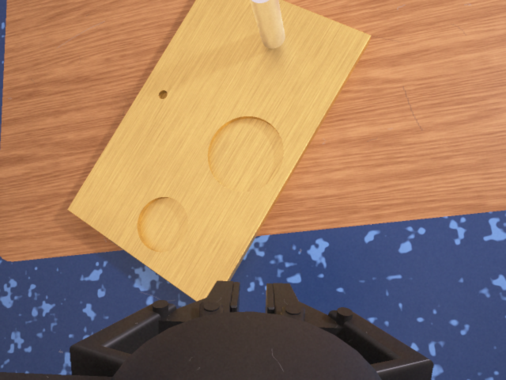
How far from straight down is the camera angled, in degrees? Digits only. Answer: 15
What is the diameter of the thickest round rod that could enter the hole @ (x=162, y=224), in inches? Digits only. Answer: 1.4
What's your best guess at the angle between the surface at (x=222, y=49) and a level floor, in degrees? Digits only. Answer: 0
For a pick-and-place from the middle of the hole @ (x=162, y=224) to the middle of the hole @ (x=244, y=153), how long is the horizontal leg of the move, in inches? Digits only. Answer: 2.7
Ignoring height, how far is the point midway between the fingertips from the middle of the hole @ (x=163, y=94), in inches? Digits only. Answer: 5.7
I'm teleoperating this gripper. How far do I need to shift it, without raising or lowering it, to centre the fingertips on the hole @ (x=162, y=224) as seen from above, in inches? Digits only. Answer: 3.2
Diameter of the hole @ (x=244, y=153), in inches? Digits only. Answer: 1.9
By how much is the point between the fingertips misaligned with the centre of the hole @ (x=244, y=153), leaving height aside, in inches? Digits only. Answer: 3.2
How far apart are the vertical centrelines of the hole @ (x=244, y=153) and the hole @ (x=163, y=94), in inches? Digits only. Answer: 2.9
